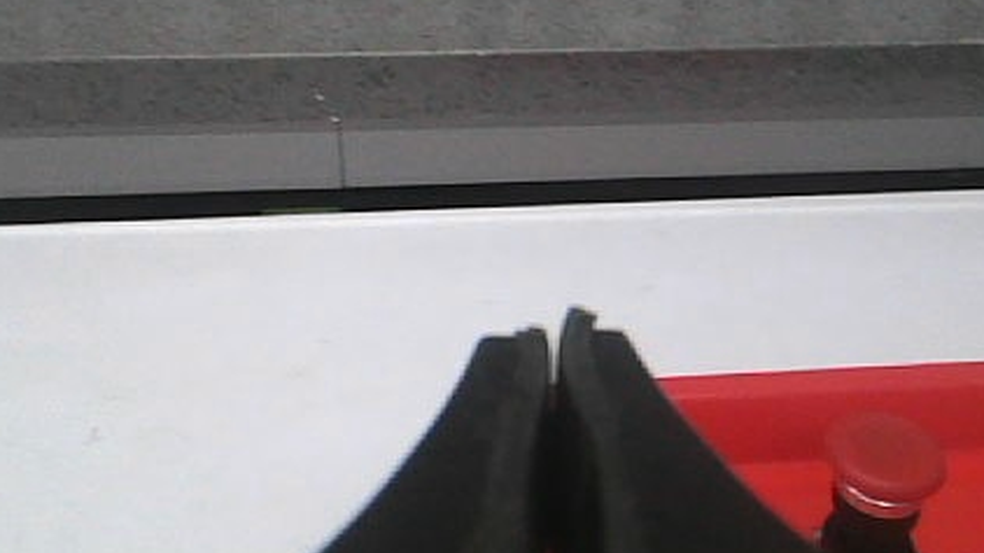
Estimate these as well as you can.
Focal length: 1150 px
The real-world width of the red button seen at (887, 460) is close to 3.5cm.
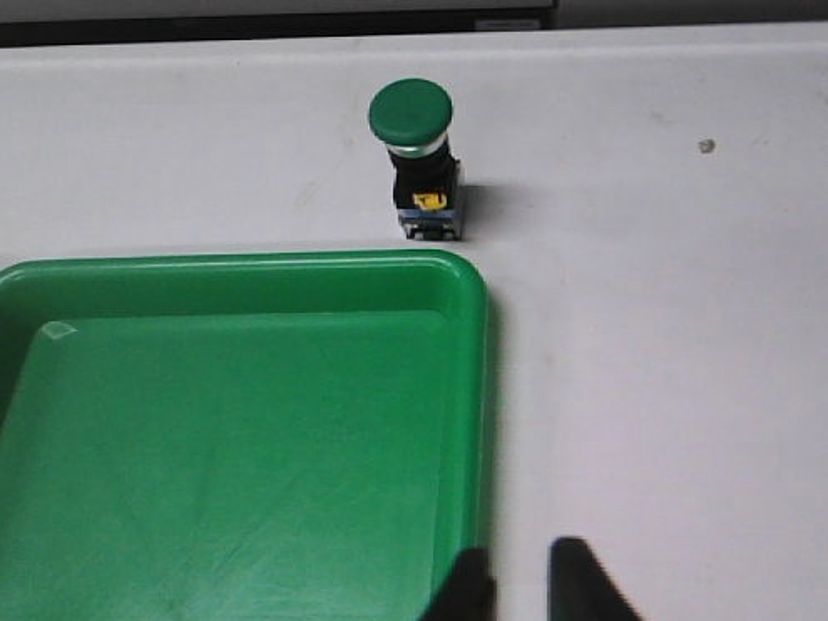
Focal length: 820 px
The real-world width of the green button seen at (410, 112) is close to 3.6cm.
